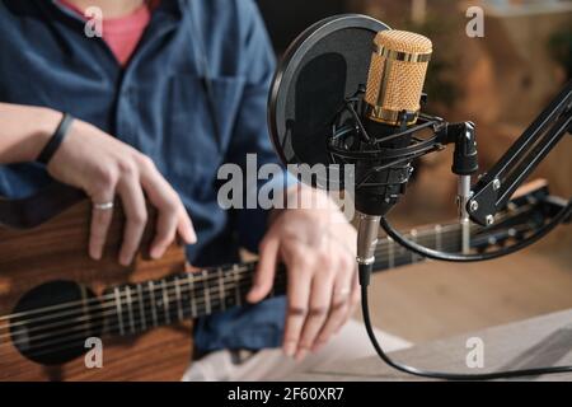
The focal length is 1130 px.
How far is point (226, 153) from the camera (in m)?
1.384
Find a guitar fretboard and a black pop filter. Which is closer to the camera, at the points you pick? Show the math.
Guitar fretboard: pixel (233, 286), depth ≈ 129.5 cm
Black pop filter: pixel (318, 85), depth ≈ 88.9 cm
Depths: 88.9 < 129.5
Closer: black pop filter
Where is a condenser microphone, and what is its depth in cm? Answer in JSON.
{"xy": [383, 125], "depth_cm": 85.7}
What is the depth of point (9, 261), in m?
1.185
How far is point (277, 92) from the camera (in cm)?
87.8
